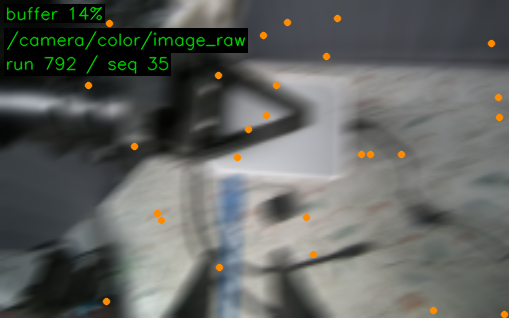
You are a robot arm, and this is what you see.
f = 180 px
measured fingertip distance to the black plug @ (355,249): 9.0 inches
